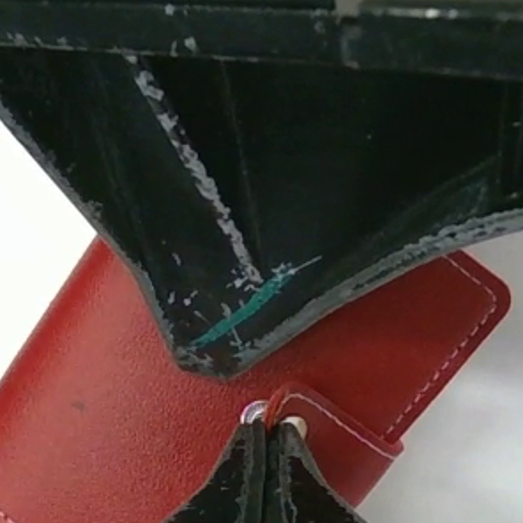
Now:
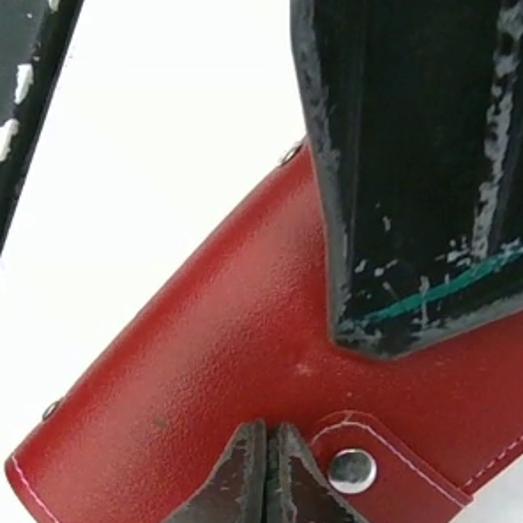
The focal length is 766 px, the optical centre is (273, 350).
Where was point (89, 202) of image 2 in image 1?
out of view
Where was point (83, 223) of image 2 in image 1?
out of view
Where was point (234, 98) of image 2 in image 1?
hidden
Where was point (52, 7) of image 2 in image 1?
out of view
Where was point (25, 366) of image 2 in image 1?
out of view
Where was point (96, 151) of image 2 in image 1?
out of view
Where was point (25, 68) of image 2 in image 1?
out of view
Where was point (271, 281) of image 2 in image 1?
hidden
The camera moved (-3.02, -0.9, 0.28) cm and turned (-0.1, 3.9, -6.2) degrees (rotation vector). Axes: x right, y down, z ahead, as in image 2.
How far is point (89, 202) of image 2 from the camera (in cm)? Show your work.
Same point in image 1: out of view, so can't triangulate
Estimated depth ≈ 16.5 cm
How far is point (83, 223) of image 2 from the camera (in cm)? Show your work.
Same point in image 1: out of view, so can't triangulate
Estimated depth ≈ 16.5 cm
